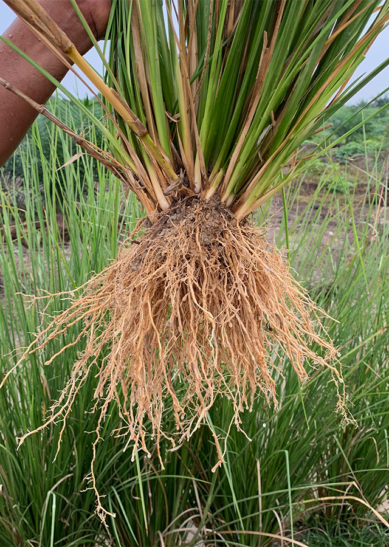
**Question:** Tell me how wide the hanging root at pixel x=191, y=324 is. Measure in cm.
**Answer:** 32.0

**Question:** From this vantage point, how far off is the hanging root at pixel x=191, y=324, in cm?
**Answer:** 52.9

